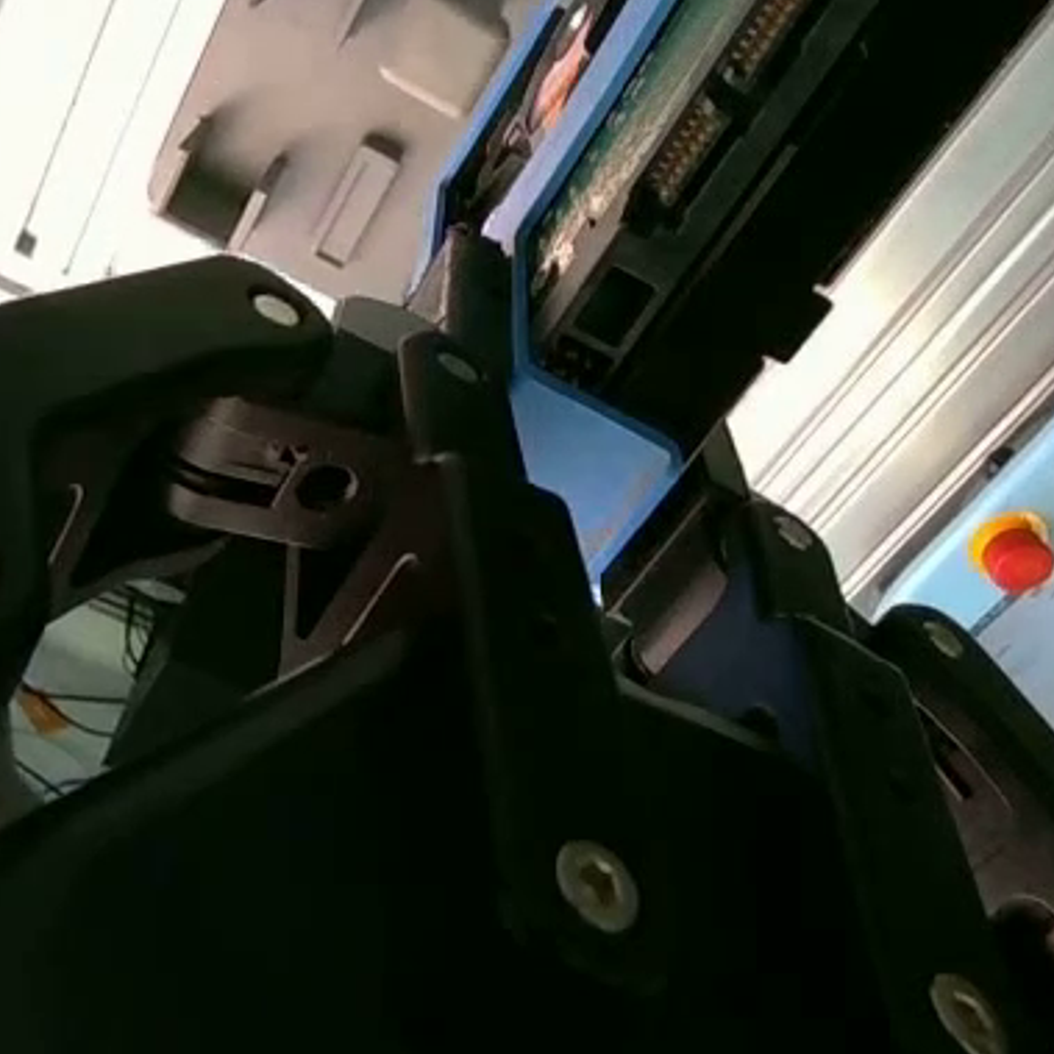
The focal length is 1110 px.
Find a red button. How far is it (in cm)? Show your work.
Position in the image: (1019, 557)
Opposite edges: (995, 538), (1042, 585)
Size in pixels = √((1042 − 995)² + (585 − 538)²) = 66 px
Physical size ≈ 2.9 cm
Depth = focal length × physical size ÷ size in pixels = 1110 × 2.9 ÷ 66 = 48.8 cm
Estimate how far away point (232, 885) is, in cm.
6.4
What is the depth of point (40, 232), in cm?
48.8
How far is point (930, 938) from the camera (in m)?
0.077
